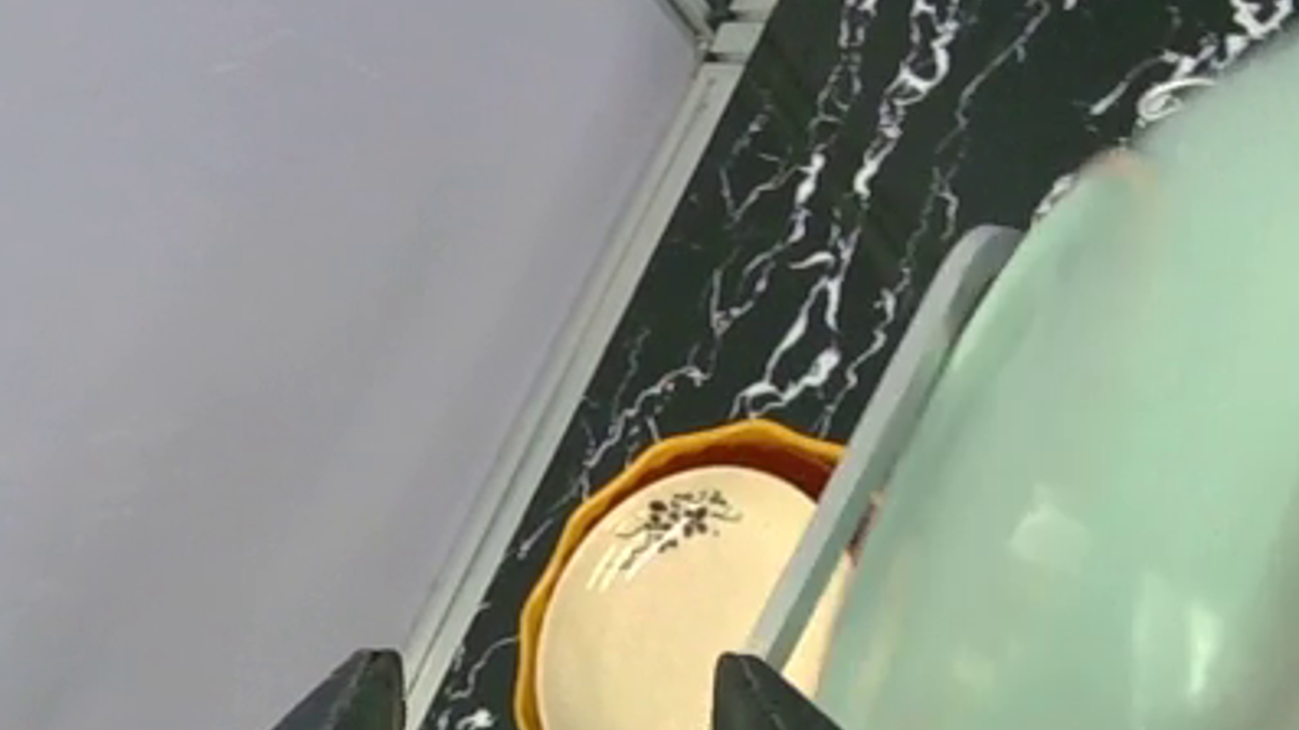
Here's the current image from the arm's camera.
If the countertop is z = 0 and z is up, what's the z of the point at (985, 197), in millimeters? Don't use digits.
zero millimetres
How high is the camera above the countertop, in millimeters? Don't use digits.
four hundred ninety millimetres
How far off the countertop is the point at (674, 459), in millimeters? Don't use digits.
sixty-seven millimetres
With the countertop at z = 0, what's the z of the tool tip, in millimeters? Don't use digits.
three hundred seventy-eight millimetres
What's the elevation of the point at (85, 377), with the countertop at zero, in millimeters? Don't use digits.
two hundred eighteen millimetres
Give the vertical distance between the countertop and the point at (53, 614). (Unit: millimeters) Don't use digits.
one hundred seventy-five millimetres
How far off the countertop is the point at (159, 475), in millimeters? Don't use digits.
one hundred fifty-nine millimetres
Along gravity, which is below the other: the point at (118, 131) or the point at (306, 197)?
the point at (306, 197)
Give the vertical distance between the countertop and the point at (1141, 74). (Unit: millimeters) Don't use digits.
zero millimetres
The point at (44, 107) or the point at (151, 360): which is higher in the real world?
the point at (44, 107)
